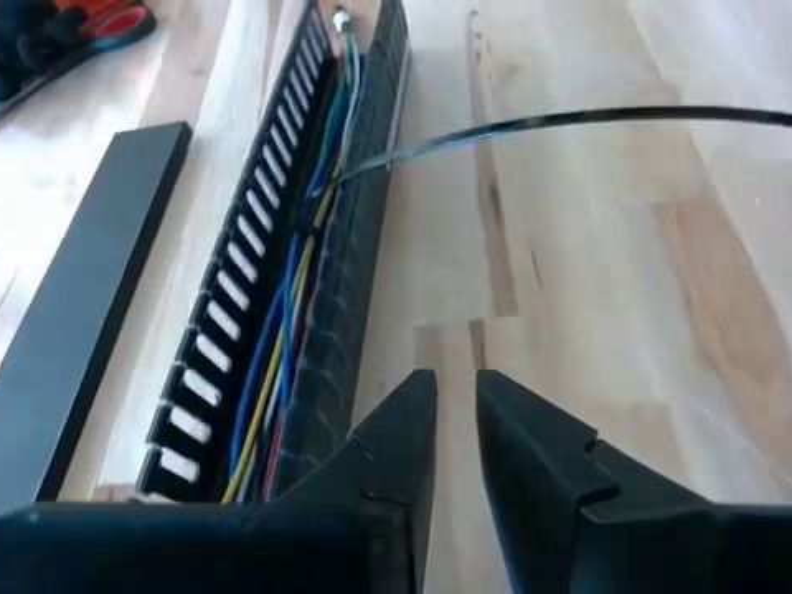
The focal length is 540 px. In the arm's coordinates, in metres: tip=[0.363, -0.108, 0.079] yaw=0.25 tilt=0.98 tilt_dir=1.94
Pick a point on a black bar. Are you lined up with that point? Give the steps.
Black bar: at (12, 459)
Spot straight below the gripper: (482, 503)
Error right in the picture: about -0.189 m
Error up in the picture: about 0.025 m
Picture right, in the arm's axes = (cos(yaw), sin(yaw)) = (cos(0.25), sin(0.25)) = (0.969, 0.247)
Picture up, in the arm's axes = (-sin(yaw), cos(yaw)) = (-0.247, 0.969)
Move = error right * picture right + error up * picture up = -0.189 * (0.969, 0.247) + 0.025 * (-0.247, 0.969) = (-0.189, -0.022) m
New position = tip + move = (0.363, -0.108) + (-0.189, -0.022) = (0.174, -0.130) m
Distance to move = sqrt((-0.189)^2 + (-0.022)^2) = 0.190 m
Lined up (within 0.02 m)? 0.190 >= 0.02, so no
